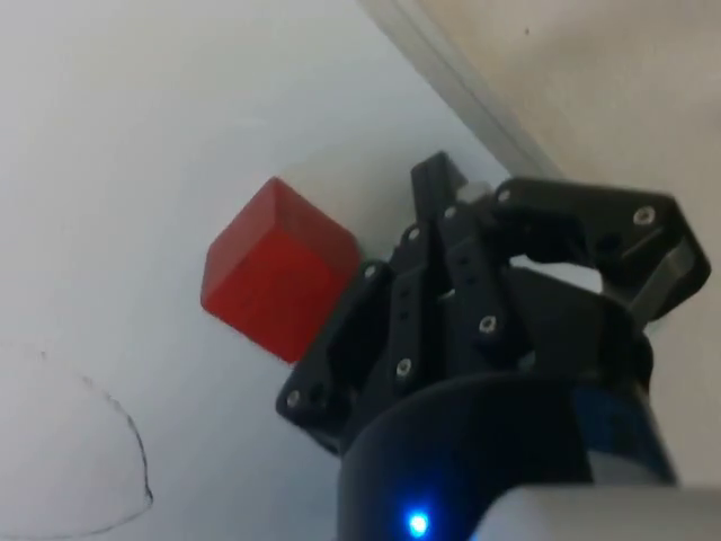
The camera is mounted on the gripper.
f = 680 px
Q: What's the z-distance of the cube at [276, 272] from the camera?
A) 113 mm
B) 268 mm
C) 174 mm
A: B) 268 mm
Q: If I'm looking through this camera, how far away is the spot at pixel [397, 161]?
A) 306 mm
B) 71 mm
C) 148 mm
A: A) 306 mm
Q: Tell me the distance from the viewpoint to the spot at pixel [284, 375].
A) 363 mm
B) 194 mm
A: A) 363 mm
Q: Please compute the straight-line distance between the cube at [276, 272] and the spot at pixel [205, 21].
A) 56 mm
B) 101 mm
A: B) 101 mm
